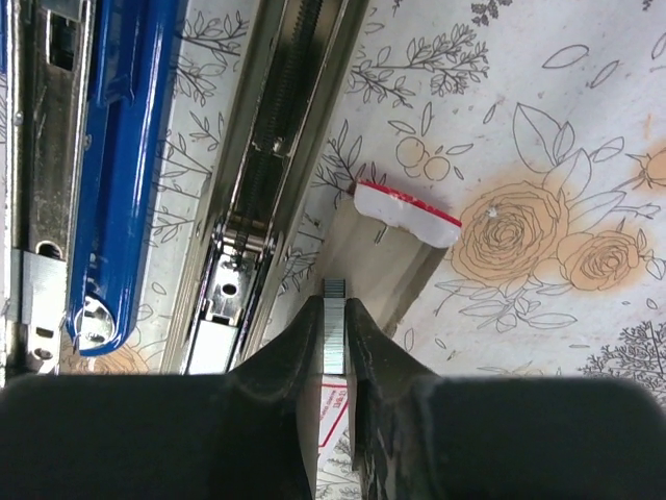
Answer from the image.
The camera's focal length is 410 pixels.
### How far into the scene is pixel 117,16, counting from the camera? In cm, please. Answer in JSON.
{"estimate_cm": 8.3}

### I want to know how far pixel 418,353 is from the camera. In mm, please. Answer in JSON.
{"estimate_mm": 172}

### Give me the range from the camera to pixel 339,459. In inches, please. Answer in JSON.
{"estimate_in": 8.2}

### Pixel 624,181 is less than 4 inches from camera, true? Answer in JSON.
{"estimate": false}

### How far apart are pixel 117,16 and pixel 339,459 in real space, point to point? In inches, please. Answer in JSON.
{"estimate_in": 8.1}

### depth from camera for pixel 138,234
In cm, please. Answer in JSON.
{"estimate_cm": 12.8}

